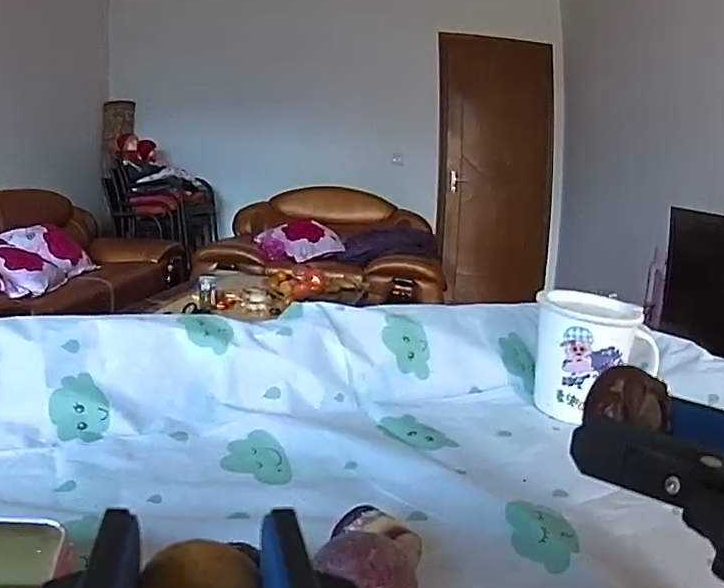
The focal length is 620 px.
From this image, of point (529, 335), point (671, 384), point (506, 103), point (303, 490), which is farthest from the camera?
point (506, 103)

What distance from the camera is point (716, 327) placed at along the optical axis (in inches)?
69.92

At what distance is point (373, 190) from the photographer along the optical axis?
4539mm

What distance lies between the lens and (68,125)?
3950 millimetres

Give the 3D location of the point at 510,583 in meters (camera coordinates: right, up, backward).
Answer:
(0.080, -0.137, -0.274)

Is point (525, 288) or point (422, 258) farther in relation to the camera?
point (525, 288)

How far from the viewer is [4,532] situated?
19.9 cm

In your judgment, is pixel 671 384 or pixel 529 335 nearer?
pixel 671 384

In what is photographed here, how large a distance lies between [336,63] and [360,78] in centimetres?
21.4

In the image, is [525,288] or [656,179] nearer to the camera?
[656,179]

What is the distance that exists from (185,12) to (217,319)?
470.3 centimetres

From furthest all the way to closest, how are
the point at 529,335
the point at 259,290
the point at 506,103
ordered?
the point at 506,103 → the point at 259,290 → the point at 529,335

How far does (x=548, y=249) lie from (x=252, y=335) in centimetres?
438.8

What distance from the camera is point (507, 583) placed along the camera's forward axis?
10.76 inches

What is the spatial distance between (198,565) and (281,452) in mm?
288

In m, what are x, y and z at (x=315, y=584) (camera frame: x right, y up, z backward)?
(-0.006, -0.046, -0.089)

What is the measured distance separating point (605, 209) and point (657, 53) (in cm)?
112.3

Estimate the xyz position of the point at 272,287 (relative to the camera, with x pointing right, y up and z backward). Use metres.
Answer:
(-0.351, 0.026, -2.393)

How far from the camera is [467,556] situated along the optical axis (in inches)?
11.62

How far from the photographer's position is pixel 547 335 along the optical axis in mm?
508

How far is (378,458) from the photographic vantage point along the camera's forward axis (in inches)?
15.15

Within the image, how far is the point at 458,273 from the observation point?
181.94 inches

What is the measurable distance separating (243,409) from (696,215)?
2.02 m
